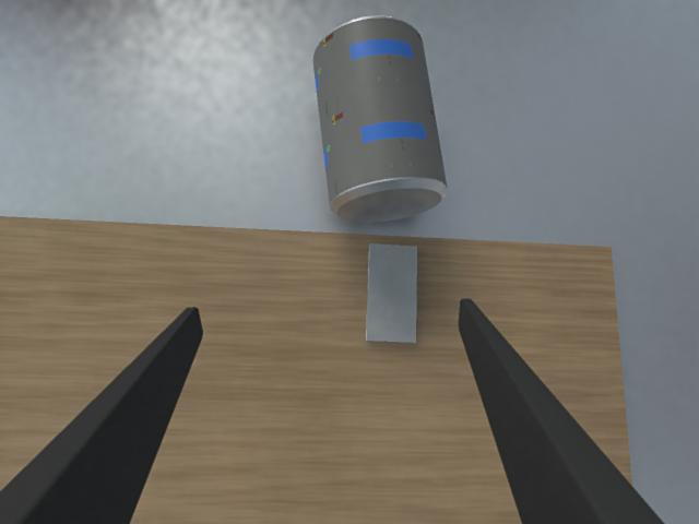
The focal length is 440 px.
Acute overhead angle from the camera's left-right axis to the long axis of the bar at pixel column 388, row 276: 88°
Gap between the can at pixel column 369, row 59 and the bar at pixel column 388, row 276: 1.5 centimetres
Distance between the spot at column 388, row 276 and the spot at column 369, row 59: 13.5 centimetres
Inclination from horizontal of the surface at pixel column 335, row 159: 61°
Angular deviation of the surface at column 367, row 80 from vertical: 74°
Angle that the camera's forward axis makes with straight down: 12°
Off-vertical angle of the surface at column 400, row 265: 90°
